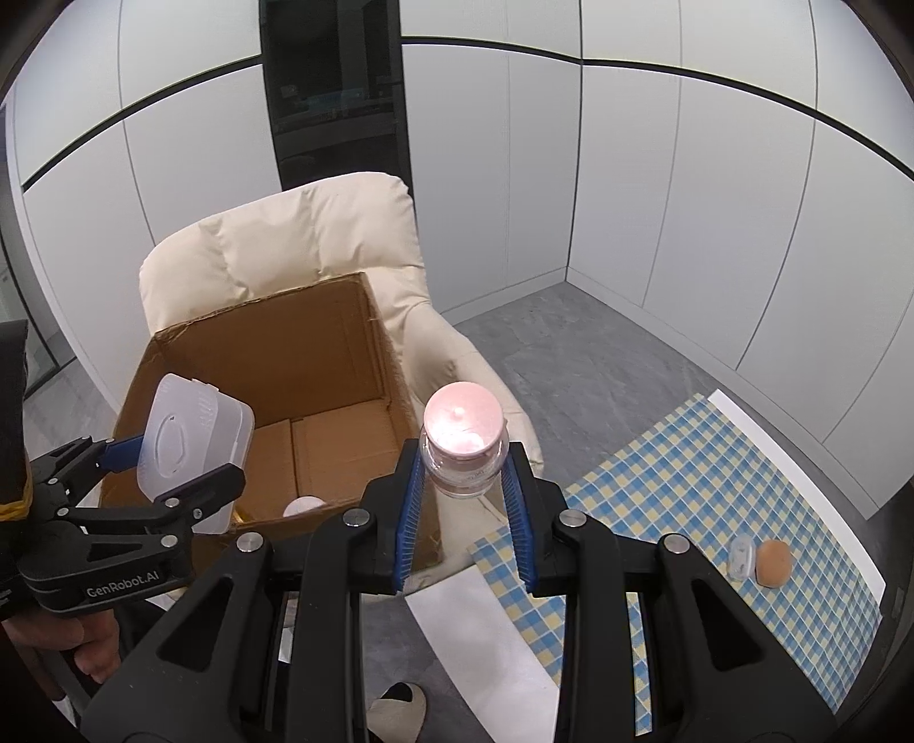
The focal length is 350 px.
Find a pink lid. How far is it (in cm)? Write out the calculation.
Location: (464, 419)
Opposite edges: (428, 437), (498, 402)
Size in pixels = √((498 − 428)² + (437 − 402)²) = 78 px
Physical size ≈ 2.1 cm
Distance = focal length × physical size ÷ size in pixels = 350 × 2.1 ÷ 78 = 9.4 cm
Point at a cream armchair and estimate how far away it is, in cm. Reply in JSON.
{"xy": [312, 233], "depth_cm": 53.6}
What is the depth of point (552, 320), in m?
1.39
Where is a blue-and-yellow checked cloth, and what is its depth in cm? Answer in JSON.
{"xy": [693, 478], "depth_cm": 35.8}
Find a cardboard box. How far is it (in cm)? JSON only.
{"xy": [309, 357], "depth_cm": 43.7}
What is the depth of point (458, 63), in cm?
77.0
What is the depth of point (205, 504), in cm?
11.8
